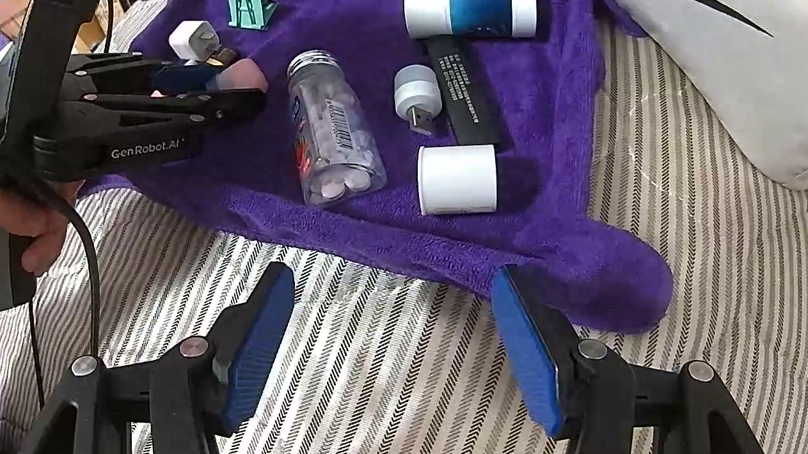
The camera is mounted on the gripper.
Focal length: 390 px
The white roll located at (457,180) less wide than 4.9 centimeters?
Yes.
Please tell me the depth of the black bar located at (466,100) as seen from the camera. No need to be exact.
Seen from the camera, the black bar located at (466,100) lies at a depth of 19 centimeters.
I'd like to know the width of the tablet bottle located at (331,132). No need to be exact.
The tablet bottle located at (331,132) is approximately 3 centimeters in width.
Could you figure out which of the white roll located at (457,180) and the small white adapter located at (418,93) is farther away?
Between the white roll located at (457,180) and the small white adapter located at (418,93), the more distant from the lens is the small white adapter.
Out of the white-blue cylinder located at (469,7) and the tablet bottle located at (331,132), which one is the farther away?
Measured from the camera, the farther of the white-blue cylinder located at (469,7) and the tablet bottle located at (331,132) is the white-blue cylinder.
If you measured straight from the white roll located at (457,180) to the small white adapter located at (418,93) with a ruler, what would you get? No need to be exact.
As the crow flies, the white roll located at (457,180) to the small white adapter located at (418,93) is 5 centimeters.
